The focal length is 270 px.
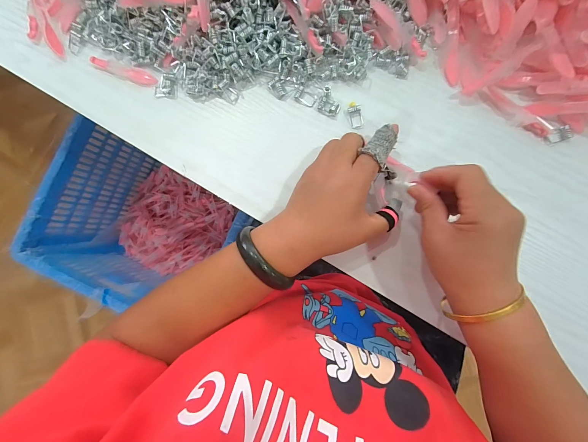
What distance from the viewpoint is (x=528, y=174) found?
0.284 m

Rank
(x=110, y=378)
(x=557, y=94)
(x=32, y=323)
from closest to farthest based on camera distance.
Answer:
(x=110, y=378) → (x=557, y=94) → (x=32, y=323)

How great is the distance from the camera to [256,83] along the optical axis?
0.308 metres

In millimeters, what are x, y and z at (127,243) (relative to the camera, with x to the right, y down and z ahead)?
(-564, 75, 927)

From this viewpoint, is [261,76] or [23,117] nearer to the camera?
[261,76]

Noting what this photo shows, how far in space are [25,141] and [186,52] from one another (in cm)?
133.1

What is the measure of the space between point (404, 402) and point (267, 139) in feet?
0.900

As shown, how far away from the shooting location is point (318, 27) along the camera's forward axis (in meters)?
0.288

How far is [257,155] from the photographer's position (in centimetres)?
30.4

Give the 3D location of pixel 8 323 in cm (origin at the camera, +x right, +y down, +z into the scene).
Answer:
(-114.8, 41.1, 110.2)

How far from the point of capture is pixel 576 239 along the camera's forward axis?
0.275 m

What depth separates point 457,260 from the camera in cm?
20.5

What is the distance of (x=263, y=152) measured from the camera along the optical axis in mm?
304

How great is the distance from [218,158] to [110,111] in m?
0.140

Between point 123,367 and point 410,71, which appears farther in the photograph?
point 410,71

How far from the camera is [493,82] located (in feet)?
0.922

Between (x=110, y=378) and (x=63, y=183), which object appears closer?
(x=110, y=378)

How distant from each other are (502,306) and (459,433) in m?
0.100

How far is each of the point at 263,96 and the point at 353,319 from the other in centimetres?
28.2

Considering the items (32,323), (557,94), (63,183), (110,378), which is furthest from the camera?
(32,323)

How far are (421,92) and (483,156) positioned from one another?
0.094 m

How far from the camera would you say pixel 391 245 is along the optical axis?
0.944ft

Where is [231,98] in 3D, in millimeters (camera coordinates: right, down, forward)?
(-69, -137, 306)
